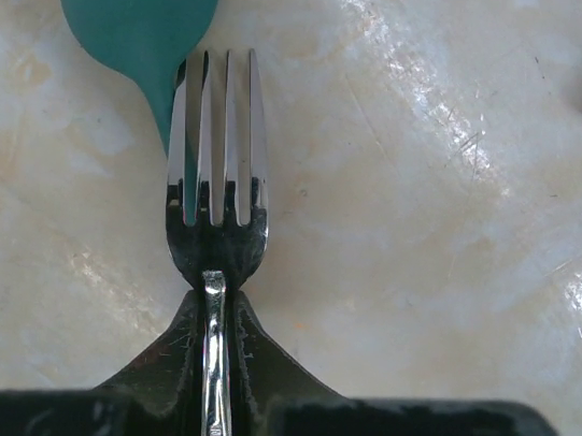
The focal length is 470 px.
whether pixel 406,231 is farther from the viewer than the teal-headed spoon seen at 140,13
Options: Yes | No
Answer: Yes
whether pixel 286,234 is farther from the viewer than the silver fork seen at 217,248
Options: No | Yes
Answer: Yes
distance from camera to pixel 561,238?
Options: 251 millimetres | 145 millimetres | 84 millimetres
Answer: 145 millimetres
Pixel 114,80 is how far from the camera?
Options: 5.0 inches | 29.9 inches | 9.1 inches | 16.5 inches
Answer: 5.0 inches
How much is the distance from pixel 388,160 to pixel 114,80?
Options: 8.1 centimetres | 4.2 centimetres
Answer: 8.1 centimetres
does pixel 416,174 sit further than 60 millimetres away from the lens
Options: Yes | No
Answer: Yes
